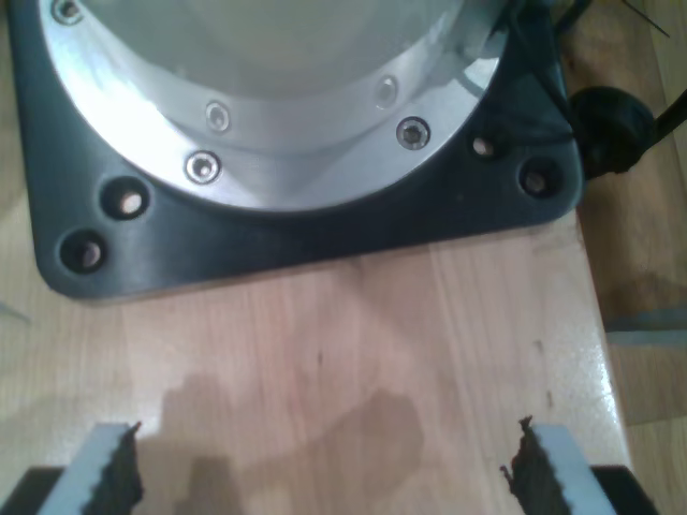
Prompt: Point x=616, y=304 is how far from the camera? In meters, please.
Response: It's about 0.985 m away.

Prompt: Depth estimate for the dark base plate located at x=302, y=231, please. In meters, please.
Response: Roughly 0.176 m from the viewpoint.

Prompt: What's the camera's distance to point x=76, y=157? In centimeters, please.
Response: Point x=76, y=157 sits about 17.4 cm away.

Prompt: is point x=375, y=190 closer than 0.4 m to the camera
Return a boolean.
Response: true

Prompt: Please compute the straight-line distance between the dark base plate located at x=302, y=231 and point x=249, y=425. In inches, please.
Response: Somewhere around 2.1 in.

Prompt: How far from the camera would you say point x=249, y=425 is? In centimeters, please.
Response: It's roughly 17.4 cm from the lens.

